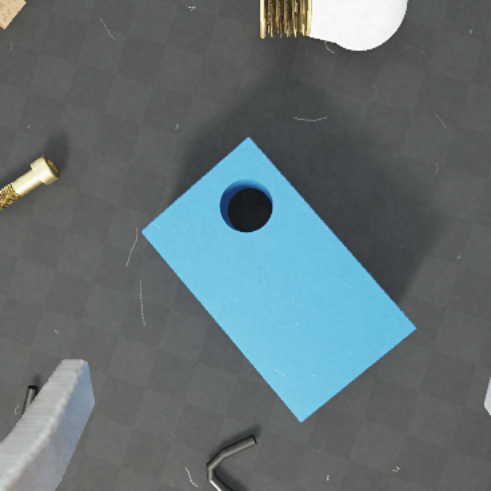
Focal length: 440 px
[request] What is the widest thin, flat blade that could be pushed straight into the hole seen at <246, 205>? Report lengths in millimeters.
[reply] 26 mm
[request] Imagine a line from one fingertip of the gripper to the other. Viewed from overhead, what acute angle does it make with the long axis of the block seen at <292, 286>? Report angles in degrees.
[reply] 50°
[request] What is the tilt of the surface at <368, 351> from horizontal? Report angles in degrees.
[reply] 0°
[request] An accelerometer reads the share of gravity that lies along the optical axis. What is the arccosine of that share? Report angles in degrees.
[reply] 3°
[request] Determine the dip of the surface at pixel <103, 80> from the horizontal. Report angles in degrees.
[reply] 0°
